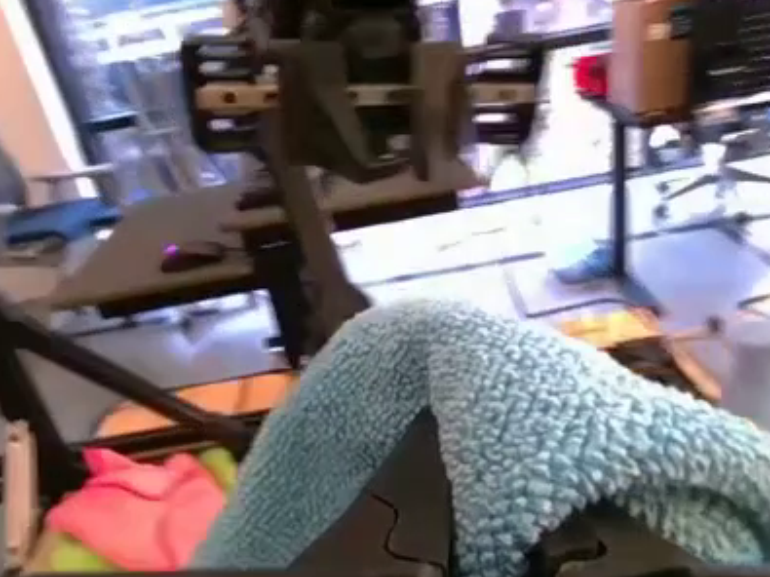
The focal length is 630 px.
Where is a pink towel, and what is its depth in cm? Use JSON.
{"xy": [141, 513], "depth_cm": 62.2}
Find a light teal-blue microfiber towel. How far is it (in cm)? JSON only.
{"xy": [570, 435], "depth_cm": 7.4}
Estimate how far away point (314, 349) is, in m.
0.693
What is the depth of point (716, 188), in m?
3.385
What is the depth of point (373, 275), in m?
3.177
